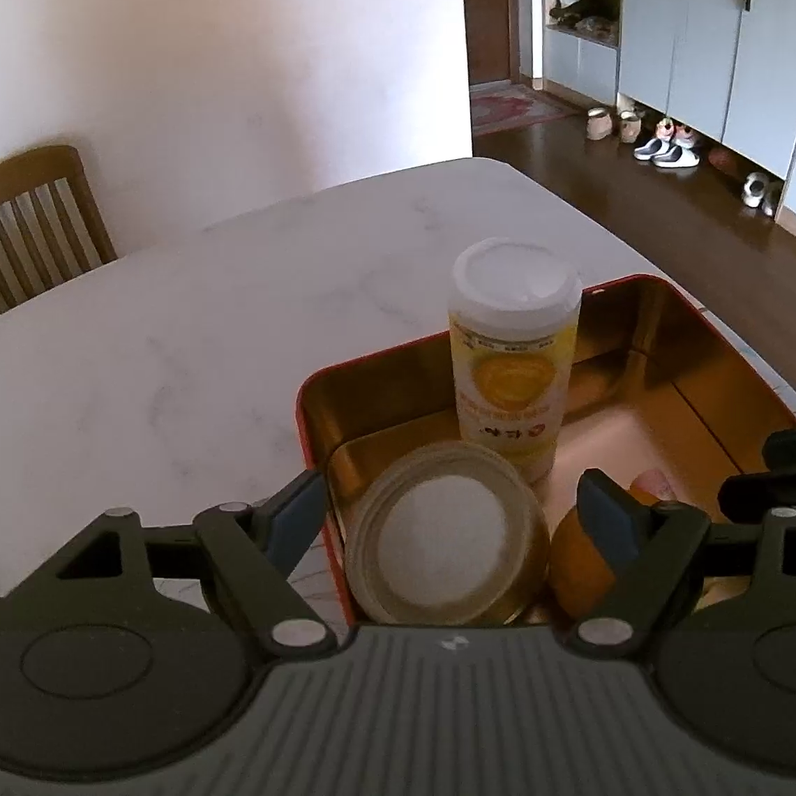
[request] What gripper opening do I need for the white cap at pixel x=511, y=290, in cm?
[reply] 4.2 centimeters.
